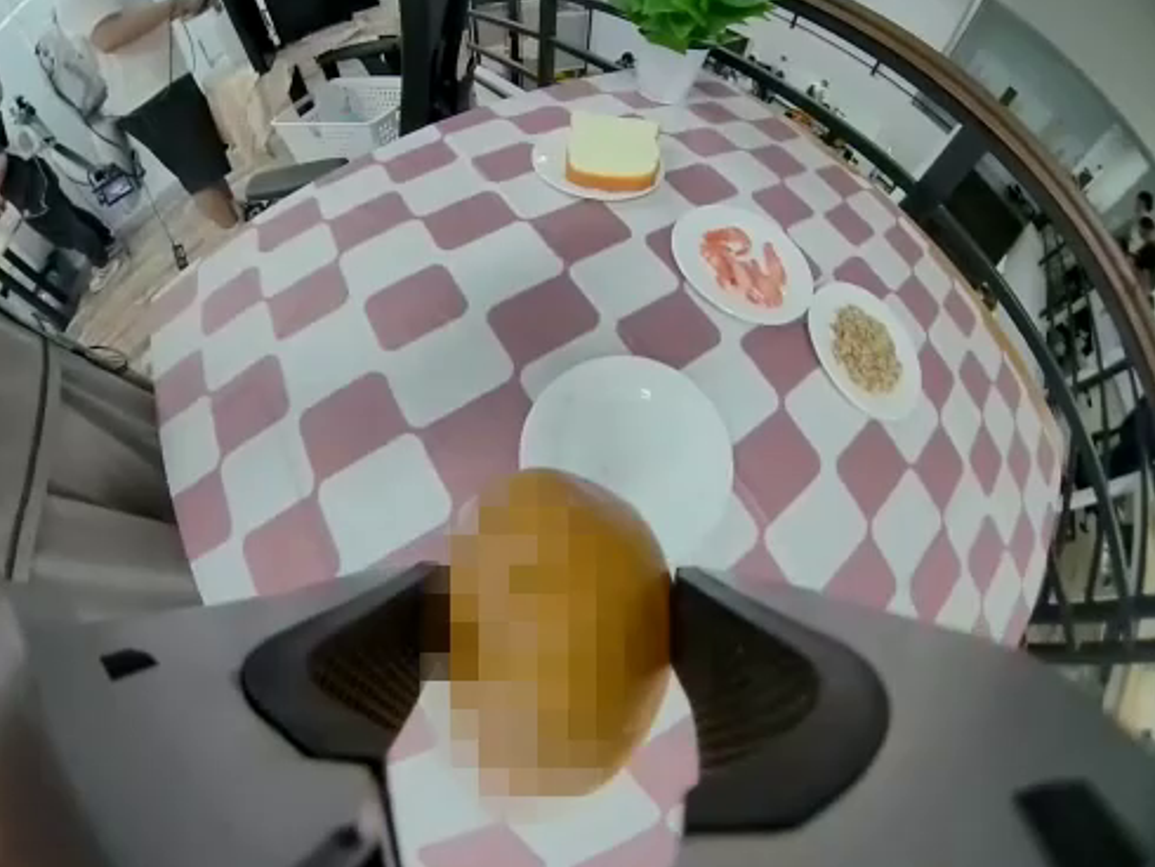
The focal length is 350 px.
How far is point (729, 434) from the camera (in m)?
0.26
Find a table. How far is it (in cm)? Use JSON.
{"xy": [373, 312], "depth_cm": 29.6}
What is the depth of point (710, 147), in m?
0.40
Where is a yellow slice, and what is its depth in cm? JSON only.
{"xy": [611, 154], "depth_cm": 33.4}
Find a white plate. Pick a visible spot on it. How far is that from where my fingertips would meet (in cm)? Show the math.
Where the fingertips would meet: pixel (525, 564), depth ~ 10.7 cm
White plate: pixel (630, 420), depth ~ 26.1 cm
Ahead = object depth - fingertip depth = 26.1 - 10.7 = 15.4 cm
Right of the fingertips ~ 6.9 cm
Down from the fingertips ~ -3.6 cm
Distance = sqrt(ahead**2 + right**2 + down**2) = sqrt(15.4**2 + 6.9**2 + (-3.6)**2) = 17.3 cm
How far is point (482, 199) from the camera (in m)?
0.35
